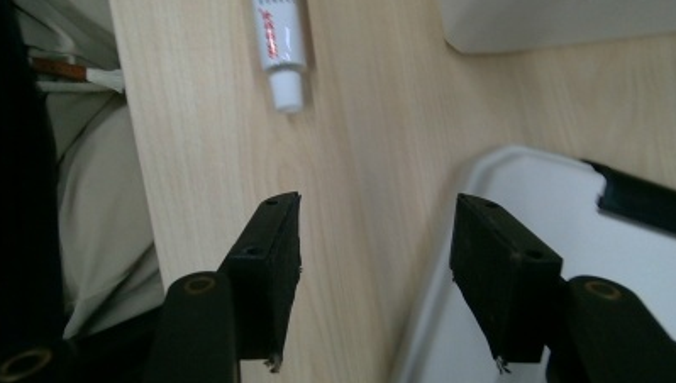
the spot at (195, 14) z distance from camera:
18.5 centimetres
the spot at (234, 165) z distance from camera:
18.6 centimetres
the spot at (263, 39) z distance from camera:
16.8 centimetres
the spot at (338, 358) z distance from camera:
18.8 centimetres
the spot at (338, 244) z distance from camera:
18.8 centimetres
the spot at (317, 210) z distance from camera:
18.7 centimetres
